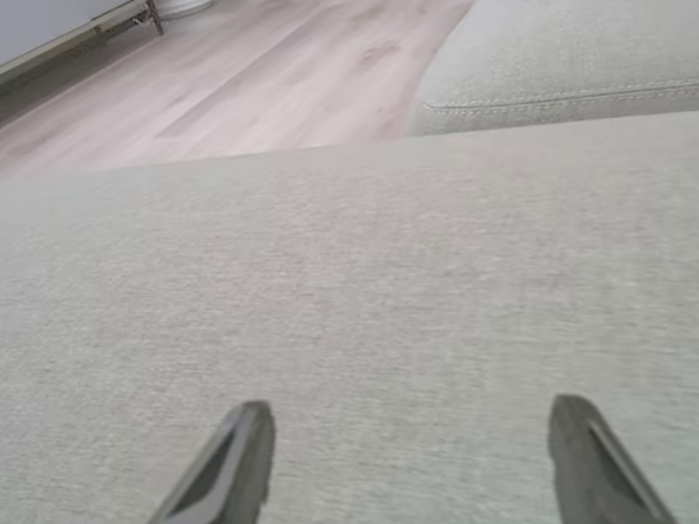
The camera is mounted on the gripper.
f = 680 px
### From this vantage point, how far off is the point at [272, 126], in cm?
170.9 centimetres from the camera.

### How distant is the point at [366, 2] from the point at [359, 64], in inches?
Around 31.0 inches, point to point.

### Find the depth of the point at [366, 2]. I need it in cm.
Somewhere near 267.0 centimetres.

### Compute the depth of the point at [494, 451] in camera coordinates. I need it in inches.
Its depth is about 6.5 inches.

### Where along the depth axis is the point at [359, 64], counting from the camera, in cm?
I'd estimate 199.4 centimetres.

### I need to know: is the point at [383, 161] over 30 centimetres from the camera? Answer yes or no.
yes

